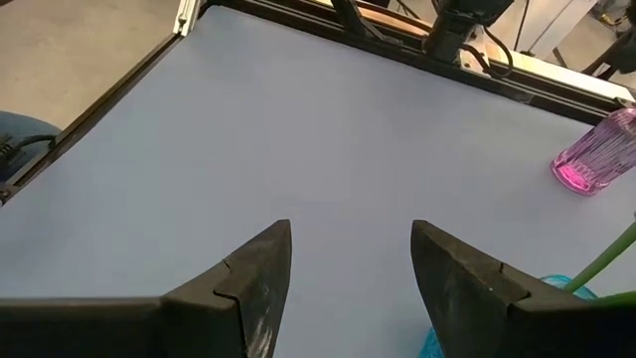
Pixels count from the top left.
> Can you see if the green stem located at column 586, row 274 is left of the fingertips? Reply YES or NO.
NO.
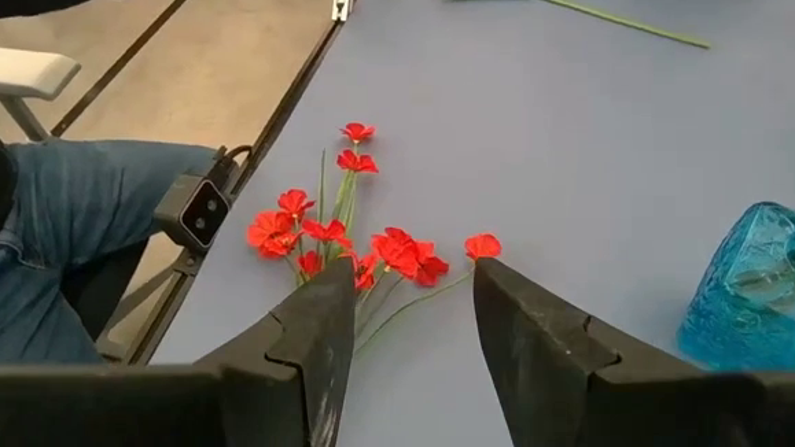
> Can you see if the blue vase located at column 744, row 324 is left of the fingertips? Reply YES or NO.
NO.
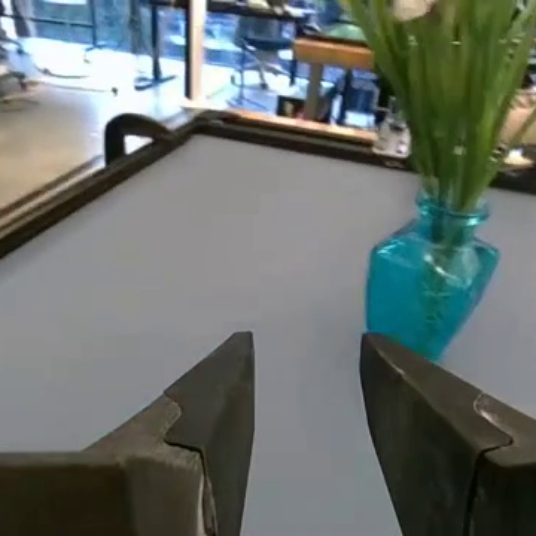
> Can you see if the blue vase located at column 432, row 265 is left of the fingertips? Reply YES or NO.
NO.
